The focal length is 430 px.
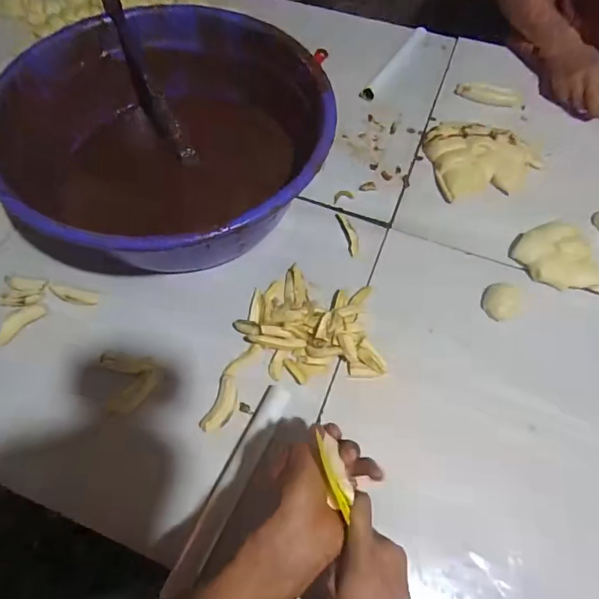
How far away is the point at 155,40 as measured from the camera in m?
0.622

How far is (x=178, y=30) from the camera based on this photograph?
0.623 meters

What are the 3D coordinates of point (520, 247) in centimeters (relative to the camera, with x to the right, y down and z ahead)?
(31.8, -7.5, 61.6)

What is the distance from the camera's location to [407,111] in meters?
0.740

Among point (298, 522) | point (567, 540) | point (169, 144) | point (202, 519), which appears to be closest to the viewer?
point (298, 522)

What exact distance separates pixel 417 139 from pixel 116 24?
0.489 meters

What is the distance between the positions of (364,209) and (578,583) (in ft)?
1.818

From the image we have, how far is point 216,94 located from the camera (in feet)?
2.176

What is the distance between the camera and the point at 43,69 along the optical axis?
0.568m

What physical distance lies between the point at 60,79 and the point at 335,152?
1.335 ft

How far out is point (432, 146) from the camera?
68.9 centimetres

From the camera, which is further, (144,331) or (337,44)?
(337,44)

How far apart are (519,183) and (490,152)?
2.66 inches

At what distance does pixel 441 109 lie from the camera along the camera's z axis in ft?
2.440

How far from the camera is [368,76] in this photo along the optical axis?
30.67 inches

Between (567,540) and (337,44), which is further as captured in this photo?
(337,44)

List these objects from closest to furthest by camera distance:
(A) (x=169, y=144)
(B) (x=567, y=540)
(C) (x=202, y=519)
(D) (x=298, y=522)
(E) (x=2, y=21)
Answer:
(D) (x=298, y=522) → (C) (x=202, y=519) → (B) (x=567, y=540) → (A) (x=169, y=144) → (E) (x=2, y=21)

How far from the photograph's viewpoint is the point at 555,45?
28.72 inches

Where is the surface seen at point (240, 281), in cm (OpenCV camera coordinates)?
(-10.6, -3.2, 76.3)

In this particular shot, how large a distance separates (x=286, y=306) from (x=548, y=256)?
37.4 centimetres

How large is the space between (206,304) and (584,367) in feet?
1.876

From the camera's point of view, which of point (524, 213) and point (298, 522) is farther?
point (524, 213)

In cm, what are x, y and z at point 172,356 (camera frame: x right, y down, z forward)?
(-21.6, 9.7, 72.7)
